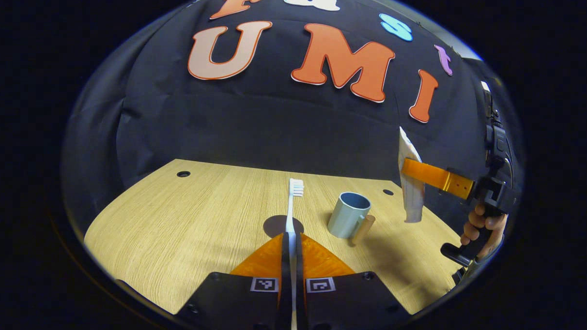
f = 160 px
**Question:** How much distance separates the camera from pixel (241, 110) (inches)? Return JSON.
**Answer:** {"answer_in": 19.4}

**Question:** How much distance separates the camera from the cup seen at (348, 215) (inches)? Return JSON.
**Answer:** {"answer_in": 11.2}

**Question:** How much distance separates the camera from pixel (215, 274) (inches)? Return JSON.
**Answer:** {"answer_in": 2.3}

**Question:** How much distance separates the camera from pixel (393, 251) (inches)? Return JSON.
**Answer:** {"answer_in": 10.1}

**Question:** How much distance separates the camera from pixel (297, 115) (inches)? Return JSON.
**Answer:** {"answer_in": 20.5}

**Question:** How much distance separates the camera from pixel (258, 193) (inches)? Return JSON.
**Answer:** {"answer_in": 17.6}

